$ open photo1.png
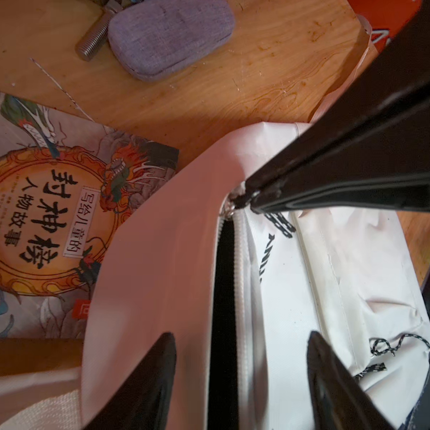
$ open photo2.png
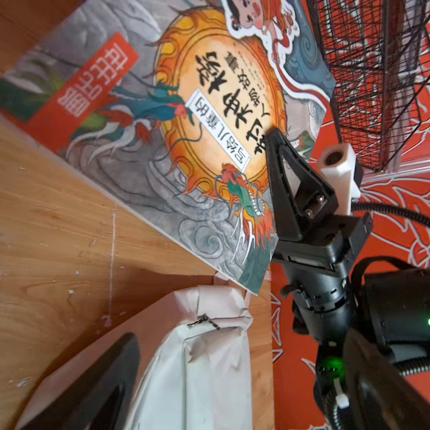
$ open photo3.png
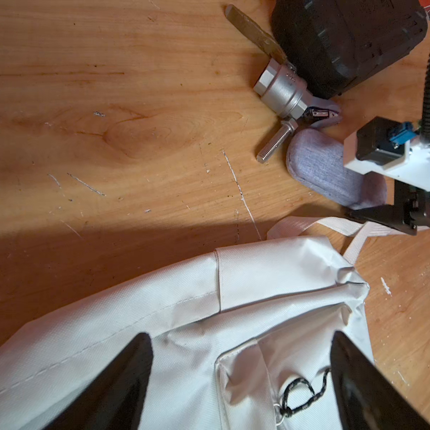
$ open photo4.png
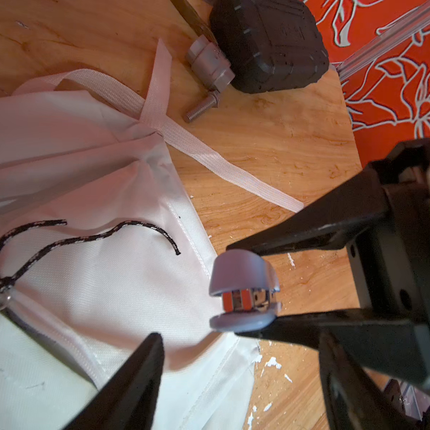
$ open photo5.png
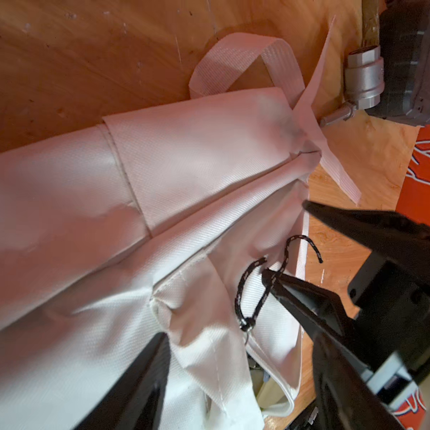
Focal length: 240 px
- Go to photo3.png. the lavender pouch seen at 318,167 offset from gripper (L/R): right 0.098m
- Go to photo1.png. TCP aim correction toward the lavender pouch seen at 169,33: left 0.070m, then up 0.126m
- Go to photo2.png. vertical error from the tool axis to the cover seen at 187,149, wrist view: up 0.053m
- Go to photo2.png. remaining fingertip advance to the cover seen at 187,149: 0.077m
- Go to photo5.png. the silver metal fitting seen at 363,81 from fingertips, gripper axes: right 0.158m, then up 0.083m, then forward 0.270m
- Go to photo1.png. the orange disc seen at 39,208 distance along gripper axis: 0.114m
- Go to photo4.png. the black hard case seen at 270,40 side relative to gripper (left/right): right
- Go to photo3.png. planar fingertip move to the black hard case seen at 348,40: right 0.133m, then up 0.124m
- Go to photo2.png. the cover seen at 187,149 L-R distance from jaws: left 0.028m
